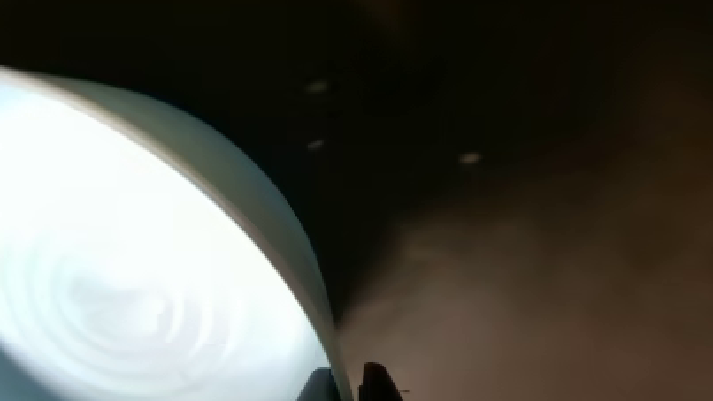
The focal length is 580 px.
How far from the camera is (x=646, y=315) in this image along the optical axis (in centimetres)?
12.5

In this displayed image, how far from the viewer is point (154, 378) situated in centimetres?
13.1

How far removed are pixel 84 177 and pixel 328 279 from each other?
0.184 ft

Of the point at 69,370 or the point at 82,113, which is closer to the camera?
the point at 82,113

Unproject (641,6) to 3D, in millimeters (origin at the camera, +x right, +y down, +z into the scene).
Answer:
(51, -35, 105)

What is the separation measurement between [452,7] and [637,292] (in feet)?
0.234

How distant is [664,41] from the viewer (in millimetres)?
106

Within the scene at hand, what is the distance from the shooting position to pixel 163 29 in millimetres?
113

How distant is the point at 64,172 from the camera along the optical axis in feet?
0.383

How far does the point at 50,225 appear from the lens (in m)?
0.122

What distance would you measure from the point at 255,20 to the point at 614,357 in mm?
106

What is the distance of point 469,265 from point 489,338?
0.061 ft

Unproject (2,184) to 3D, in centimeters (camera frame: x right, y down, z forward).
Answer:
(-7.5, -0.3, 11.9)

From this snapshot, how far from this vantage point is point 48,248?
0.124m

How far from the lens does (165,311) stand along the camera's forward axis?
0.410ft

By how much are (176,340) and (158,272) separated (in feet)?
0.055

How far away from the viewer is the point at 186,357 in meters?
0.128

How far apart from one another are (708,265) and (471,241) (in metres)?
0.049

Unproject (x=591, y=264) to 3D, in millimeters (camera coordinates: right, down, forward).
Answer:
(49, 13, 122)
